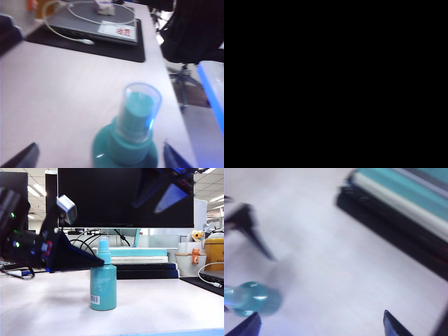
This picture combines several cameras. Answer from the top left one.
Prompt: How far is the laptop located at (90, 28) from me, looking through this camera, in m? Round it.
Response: 0.38

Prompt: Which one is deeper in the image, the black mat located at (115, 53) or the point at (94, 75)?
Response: black mat located at (115, 53)

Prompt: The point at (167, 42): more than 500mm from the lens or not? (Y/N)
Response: Y

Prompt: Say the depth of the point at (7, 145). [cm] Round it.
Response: 17

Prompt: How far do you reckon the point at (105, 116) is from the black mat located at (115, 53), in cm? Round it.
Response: 17

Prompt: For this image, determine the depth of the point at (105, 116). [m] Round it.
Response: 0.21

